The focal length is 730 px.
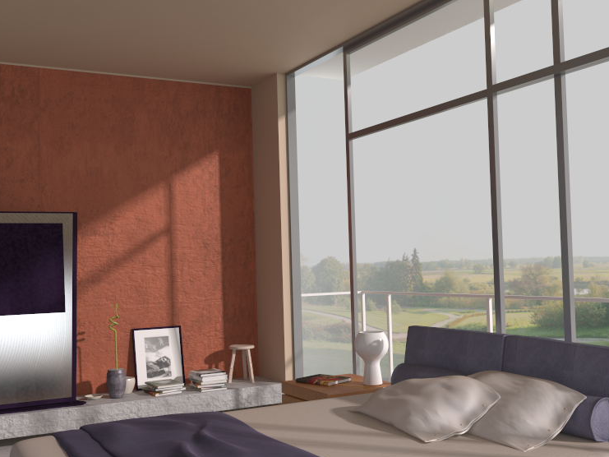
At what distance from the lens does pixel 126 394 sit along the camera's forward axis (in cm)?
632

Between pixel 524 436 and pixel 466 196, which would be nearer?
pixel 524 436

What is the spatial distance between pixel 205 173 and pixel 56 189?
1398 mm

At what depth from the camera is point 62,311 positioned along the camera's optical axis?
19.4 ft

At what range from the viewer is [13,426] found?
5.57 m

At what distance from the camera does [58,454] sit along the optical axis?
3146 mm

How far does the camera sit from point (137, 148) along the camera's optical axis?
22.2 feet

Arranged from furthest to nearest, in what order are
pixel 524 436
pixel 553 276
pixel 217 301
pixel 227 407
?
pixel 553 276, pixel 217 301, pixel 227 407, pixel 524 436

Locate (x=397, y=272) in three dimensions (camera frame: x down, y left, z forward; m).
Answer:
(1.41, -2.98, 23.36)

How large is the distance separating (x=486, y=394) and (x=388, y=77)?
69.5ft

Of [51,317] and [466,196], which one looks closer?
[51,317]

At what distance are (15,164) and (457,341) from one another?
4.13 metres

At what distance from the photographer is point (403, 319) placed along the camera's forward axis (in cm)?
2325

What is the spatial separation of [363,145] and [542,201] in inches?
232

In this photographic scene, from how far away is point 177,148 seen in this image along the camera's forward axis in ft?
22.8

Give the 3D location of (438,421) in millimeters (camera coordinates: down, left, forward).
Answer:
(872, -606, 3281)

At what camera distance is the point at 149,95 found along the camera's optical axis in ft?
22.4

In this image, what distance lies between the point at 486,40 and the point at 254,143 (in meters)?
3.21

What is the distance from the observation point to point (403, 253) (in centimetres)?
2335

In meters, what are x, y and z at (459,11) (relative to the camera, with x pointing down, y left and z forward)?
(-1.57, -1.12, 5.31)

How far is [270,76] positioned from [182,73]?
83cm

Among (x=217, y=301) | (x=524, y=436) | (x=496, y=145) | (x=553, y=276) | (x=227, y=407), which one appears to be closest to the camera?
(x=524, y=436)
